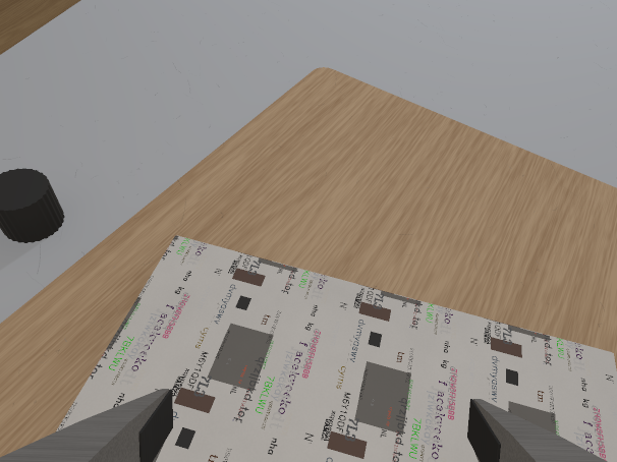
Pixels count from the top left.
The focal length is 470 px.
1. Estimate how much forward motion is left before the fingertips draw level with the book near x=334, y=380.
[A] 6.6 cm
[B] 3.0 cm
A
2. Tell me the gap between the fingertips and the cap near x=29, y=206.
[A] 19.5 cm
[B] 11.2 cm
A
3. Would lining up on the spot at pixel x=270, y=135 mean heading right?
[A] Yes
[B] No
B
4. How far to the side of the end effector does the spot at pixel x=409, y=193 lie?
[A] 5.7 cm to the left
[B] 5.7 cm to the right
B
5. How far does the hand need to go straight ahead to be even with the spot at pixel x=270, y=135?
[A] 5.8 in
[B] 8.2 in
B
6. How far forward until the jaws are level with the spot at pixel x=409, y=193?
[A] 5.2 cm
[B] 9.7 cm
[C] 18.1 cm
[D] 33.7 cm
C
